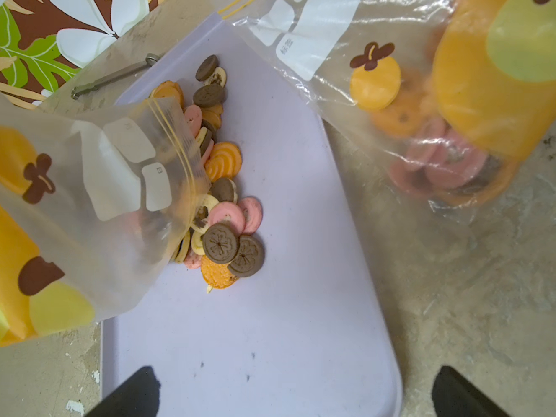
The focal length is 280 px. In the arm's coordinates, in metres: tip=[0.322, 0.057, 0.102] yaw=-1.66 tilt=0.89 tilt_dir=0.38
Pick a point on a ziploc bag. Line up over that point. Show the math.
Ziploc bag: pixel (45, 208)
Spot straight below the gripper: (366, 355)
Error right in the picture ≈ -0.115 m
Error up in the picture ≈ 0.065 m
Picture right, in the arm's axes = (cos(yaw), sin(yaw)) = (cos(-1.66), sin(-1.66)) = (-0.089, -0.996)
Picture up, in the arm's axes = (-sin(yaw), cos(yaw)) = (0.996, -0.089)
Move = error right · picture right + error up · picture up = -0.115 · (-0.089, -0.996) + 0.065 · (0.996, -0.089) = (0.075, 0.109) m
Goal = tip + move = (0.322, 0.057) + (0.075, 0.109) = (0.397, 0.166) m
Length of the move = √(0.075² + 0.109²) = 0.132 m
Lined up before the move (within 0.02 m)? 0.132 ≥ 0.02, so no
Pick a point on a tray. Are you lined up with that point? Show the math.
Tray: pixel (272, 360)
Spot straight below the gripper: (366, 355)
Error right in the picture ≈ -0.067 m
Error up in the picture ≈ -0.007 m
Picture right, in the arm's axes = (cos(yaw), sin(yaw)) = (cos(-1.66), sin(-1.66)) = (-0.089, -0.996)
Picture up, in the arm's axes = (-sin(yaw), cos(yaw)) = (0.996, -0.089)
Move = error right · picture right + error up · picture up = -0.067 · (-0.089, -0.996) + (-0.007) · (0.996, -0.089) = (-0.001, 0.067) m
Goal = tip + move = (0.322, 0.057) + (-0.001, 0.067) = (0.321, 0.124) m
Length of the move = √((-0.001)² + 0.067²) = 0.067 m
Lined up (within 0.02 m)? 0.067 ≥ 0.02, so no
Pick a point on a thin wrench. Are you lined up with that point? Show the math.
Thin wrench: pixel (151, 58)
Spot straight below the gripper: (366, 355)
Error right in the picture ≈ -0.240 m
Error up in the picture ≈ 0.302 m
Picture right, in the arm's axes = (cos(yaw), sin(yaw)) = (cos(-1.66), sin(-1.66)) = (-0.089, -0.996)
Picture up, in the arm's axes = (-sin(yaw), cos(yaw)) = (0.996, -0.089)
Move = error right · picture right + error up · picture up = -0.240 · (-0.089, -0.996) + 0.302 · (0.996, -0.089) = (0.322, 0.212) m
Goal = tip + move = (0.322, 0.057) + (0.322, 0.212) = (0.644, 0.269) m
Length of the move = √(0.322² + 0.212²) = 0.386 m
Lined up (within 0.02 m)? 0.386 ≥ 0.02, so no
